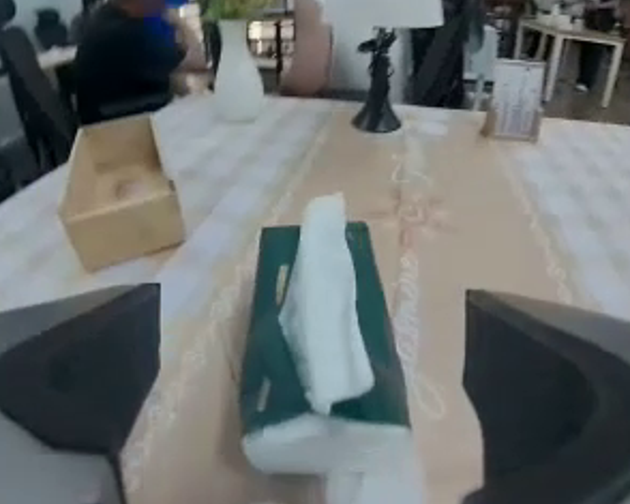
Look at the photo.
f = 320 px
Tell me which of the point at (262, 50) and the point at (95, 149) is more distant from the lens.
point at (262, 50)
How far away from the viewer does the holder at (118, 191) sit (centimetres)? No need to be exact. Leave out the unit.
42
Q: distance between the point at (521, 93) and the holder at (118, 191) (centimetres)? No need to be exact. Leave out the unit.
69
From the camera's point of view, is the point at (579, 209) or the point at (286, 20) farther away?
point at (286, 20)
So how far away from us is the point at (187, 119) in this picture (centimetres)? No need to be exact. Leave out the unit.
63
